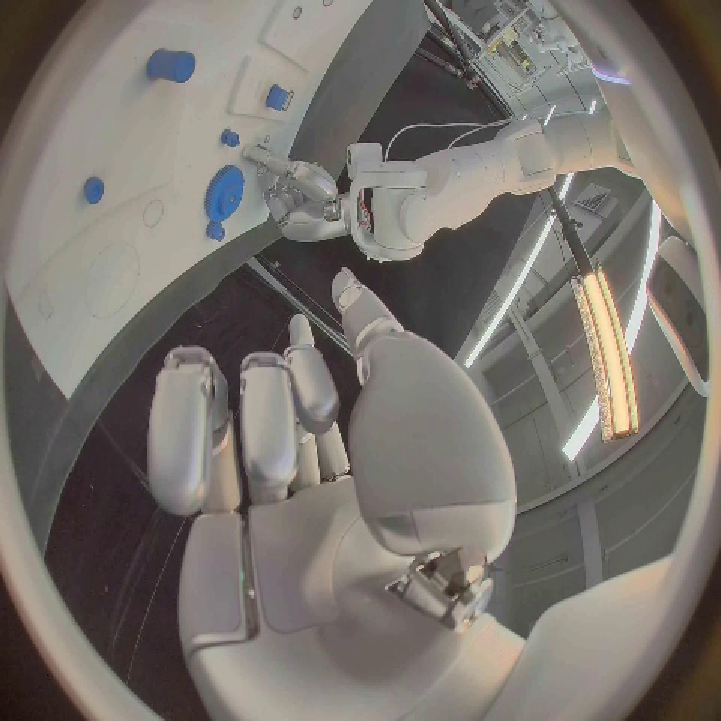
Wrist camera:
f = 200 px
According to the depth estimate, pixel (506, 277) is 2.761 meters from the camera.
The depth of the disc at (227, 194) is 0.181 meters.
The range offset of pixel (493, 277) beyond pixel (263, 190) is 0.837 meters.
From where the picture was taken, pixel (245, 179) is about 0.215 meters away.
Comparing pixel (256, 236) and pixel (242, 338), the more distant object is pixel (242, 338).
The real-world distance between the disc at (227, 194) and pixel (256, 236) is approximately 0.182 meters.
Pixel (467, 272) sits 1.092 meters from the camera.
